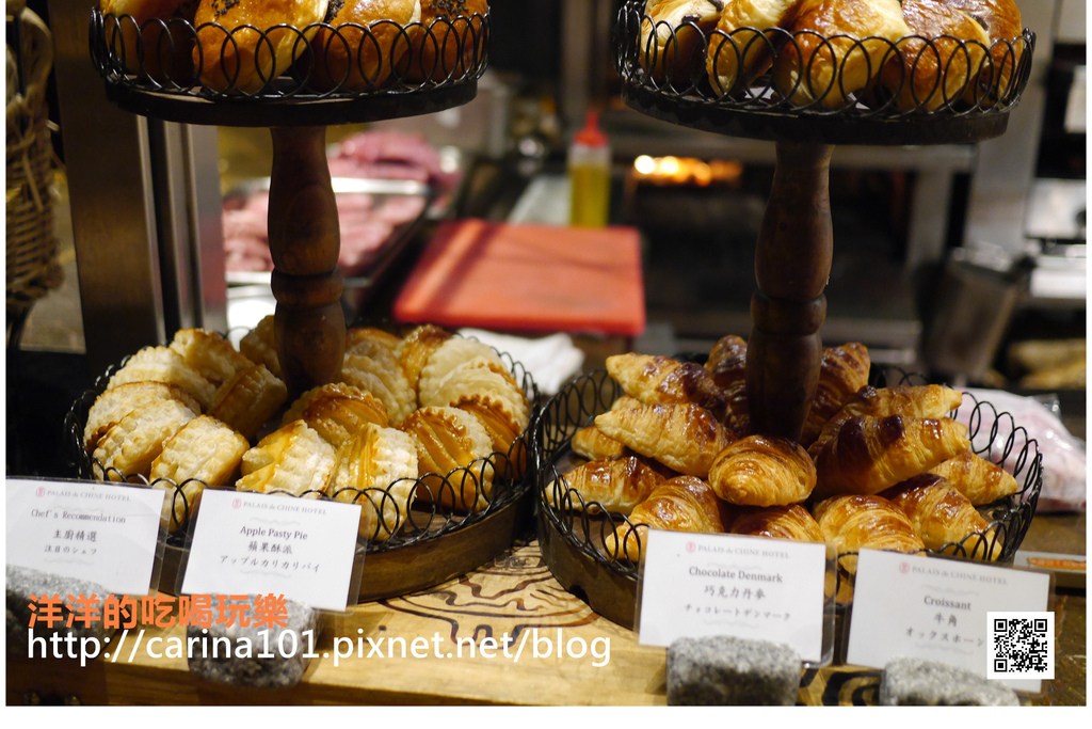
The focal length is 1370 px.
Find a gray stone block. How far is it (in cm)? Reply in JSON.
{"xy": [940, 685], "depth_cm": 70.5}
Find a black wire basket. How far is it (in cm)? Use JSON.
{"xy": [617, 575], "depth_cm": 77.9}
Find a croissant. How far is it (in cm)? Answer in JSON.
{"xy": [884, 453], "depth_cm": 79.3}
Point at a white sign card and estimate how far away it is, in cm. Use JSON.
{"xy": [935, 608], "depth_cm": 72.2}
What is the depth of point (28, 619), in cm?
74.7
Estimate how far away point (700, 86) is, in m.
0.755
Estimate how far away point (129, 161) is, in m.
0.965
